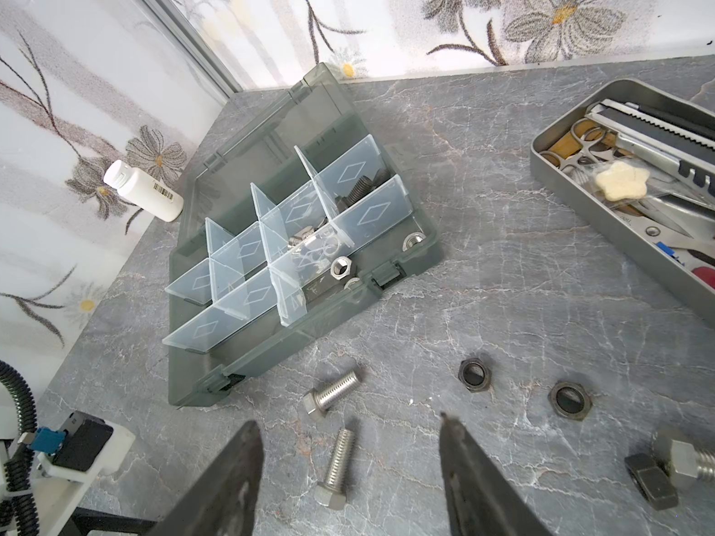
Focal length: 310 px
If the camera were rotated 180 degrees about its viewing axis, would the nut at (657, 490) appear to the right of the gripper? no
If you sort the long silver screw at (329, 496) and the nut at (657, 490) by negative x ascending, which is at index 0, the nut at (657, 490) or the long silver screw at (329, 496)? the nut
